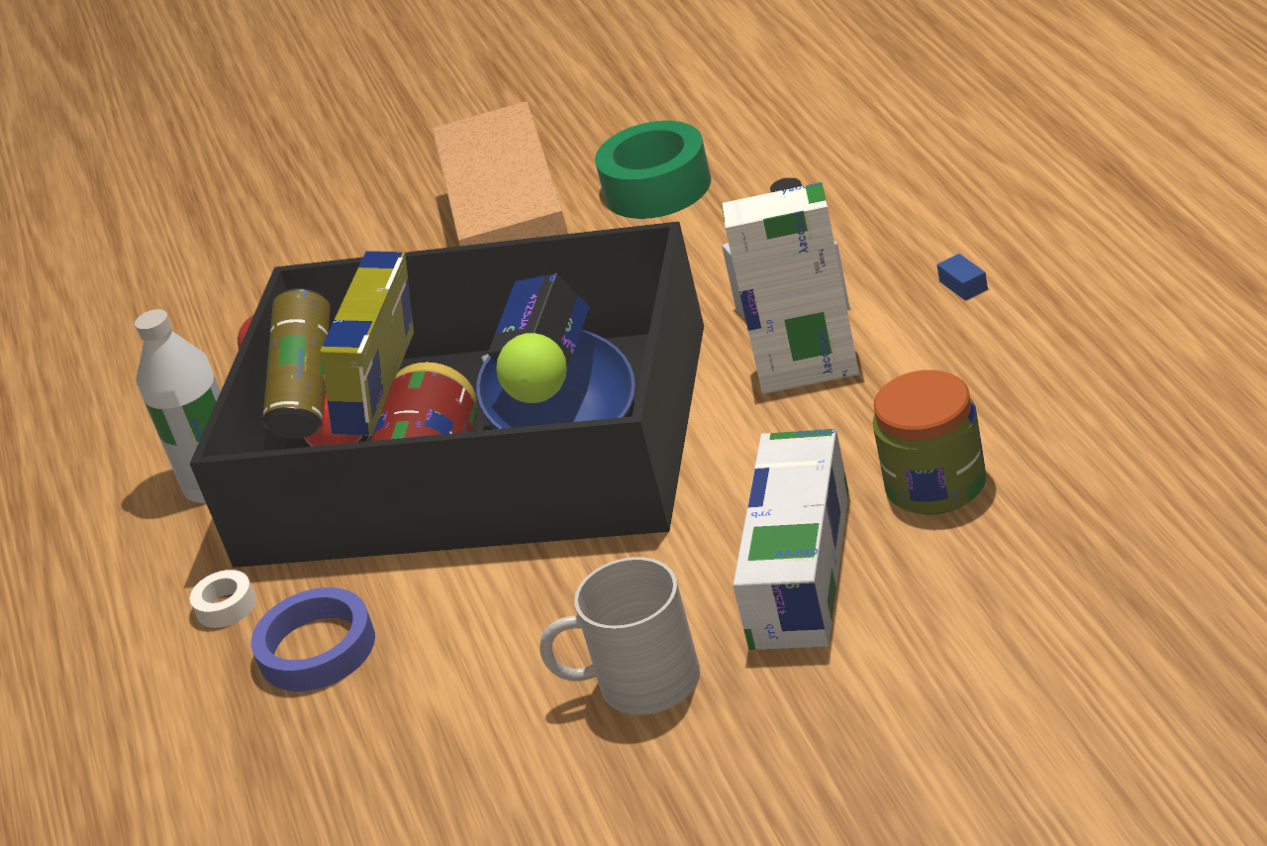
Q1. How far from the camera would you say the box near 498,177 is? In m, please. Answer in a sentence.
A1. Looking through the camera, the box near 498,177 is about 2.31m away.

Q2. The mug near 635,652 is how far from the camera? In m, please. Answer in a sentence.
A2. The camera is separated from the mug near 635,652 by 1.75m.

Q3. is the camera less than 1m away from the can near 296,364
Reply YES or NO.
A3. NO

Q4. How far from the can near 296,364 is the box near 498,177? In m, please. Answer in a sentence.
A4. The 3D distance between the box near 498,177 and the can near 296,364 comes to 0.34m.

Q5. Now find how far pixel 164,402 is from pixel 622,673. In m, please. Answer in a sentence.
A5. The distance separating pixel 622,673 and pixel 164,402 is roughly 0.55m.

